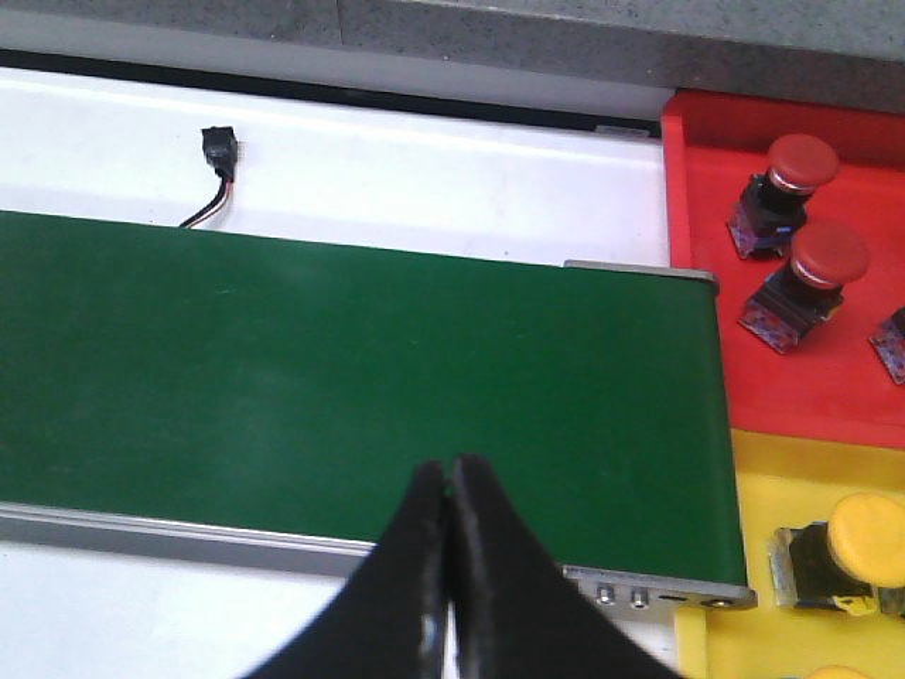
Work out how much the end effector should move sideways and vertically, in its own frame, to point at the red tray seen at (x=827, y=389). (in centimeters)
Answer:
21.1 cm right; 10.4 cm down
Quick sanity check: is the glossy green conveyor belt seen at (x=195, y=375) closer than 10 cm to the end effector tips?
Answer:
nope
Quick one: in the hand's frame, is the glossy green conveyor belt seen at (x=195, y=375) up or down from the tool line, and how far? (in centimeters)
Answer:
6.3 cm down
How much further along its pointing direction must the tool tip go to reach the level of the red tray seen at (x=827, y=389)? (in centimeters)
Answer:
26.3 cm
